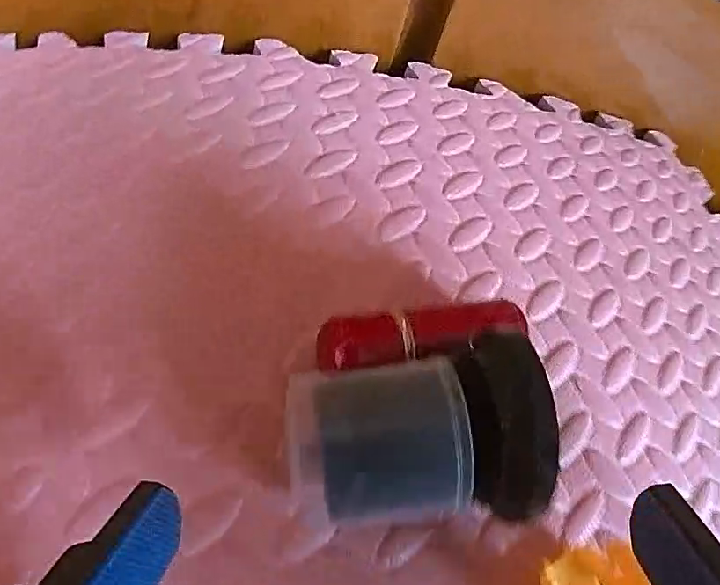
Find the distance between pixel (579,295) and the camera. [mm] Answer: 229
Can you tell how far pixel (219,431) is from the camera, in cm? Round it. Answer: 16
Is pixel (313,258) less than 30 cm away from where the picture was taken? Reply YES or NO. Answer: YES
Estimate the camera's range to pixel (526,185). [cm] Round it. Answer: 26
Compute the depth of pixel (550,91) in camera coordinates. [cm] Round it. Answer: 33
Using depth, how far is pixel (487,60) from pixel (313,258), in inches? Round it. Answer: 8
